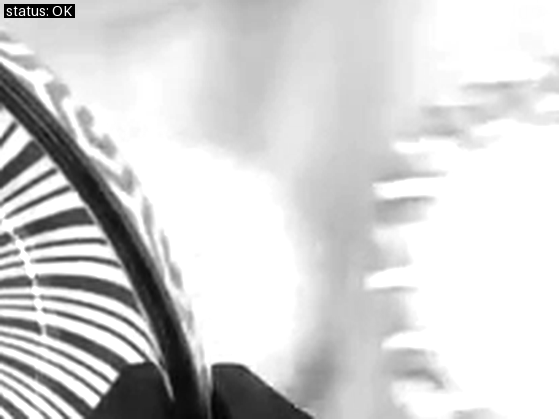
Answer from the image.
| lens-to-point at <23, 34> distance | 395 mm |
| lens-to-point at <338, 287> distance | 400 mm |
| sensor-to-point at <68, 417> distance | 129 mm |
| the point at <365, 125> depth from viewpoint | 406 mm |
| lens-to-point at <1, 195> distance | 121 mm |
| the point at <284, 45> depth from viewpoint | 408 mm |
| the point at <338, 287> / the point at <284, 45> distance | 112 mm |
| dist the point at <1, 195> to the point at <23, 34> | 296 mm |
